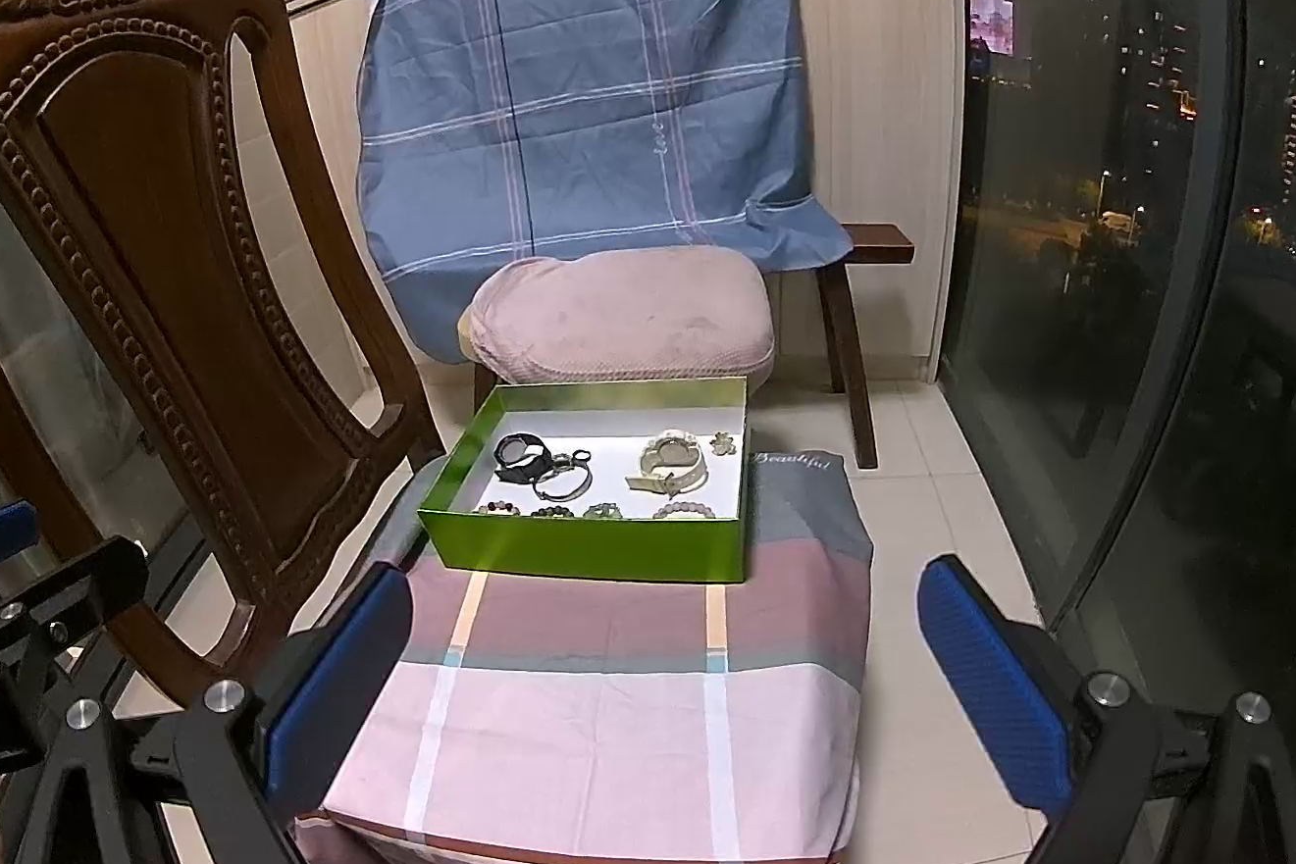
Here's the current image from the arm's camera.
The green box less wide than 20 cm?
Nope.
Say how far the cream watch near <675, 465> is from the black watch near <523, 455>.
16.8 cm.
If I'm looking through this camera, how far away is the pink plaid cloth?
37.7 cm.
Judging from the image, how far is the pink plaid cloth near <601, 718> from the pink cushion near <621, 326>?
46.1 cm.
